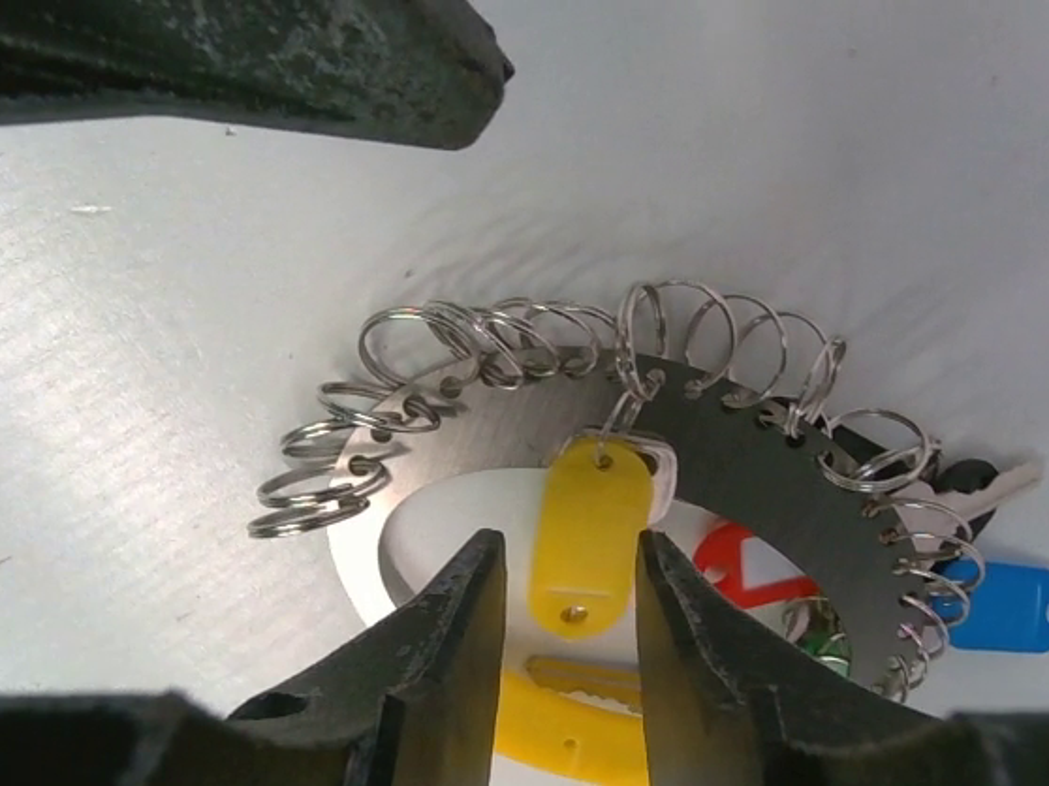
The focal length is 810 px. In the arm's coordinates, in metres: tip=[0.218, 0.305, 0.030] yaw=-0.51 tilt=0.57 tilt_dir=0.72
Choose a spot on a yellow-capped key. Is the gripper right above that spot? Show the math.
Yellow-capped key: pixel (587, 527)
Going straight down, the gripper lands at: (553, 512)
Error right in the picture ≈ 0.007 m
Error up in the picture ≈ -0.004 m
Picture right, in the arm's axes = (cos(yaw), sin(yaw)) = (cos(-0.51), sin(-0.51)) = (0.873, -0.488)
Picture up, in the arm's axes = (-sin(yaw), cos(yaw)) = (0.488, 0.873)
Move = error right · picture right + error up · picture up = 0.007 · (0.873, -0.488) + (-0.004) · (0.488, 0.873) = (0.004, -0.007) m
Target = tip + move = (0.218, 0.305) + (0.004, -0.007) = (0.222, 0.298) m
Distance to move = √(0.004² + (-0.007)²) = 0.008 m
Lined up (within 0.02 m)? 0.008 < 0.02, so yes
